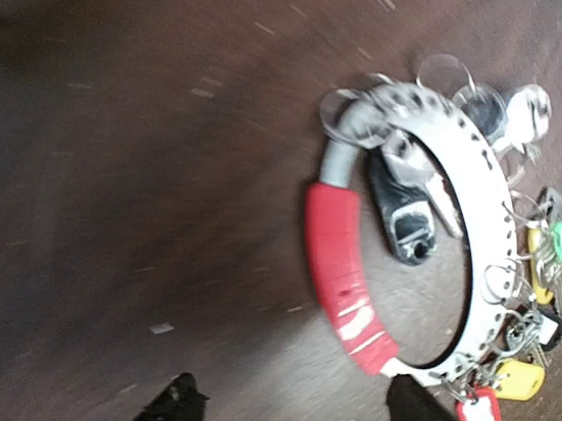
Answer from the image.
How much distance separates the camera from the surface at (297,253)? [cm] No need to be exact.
The z-distance from the camera to the surface at (297,253) is 12 centimeters.

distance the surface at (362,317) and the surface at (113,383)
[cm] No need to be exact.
Measured point to point, the surface at (362,317) and the surface at (113,383) are 11 centimeters apart.

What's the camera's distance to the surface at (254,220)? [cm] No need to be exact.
The surface at (254,220) lies at roughly 12 centimeters from the camera.

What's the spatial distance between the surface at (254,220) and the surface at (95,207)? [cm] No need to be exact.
The segment joining the surface at (254,220) and the surface at (95,207) has a length of 6 centimeters.

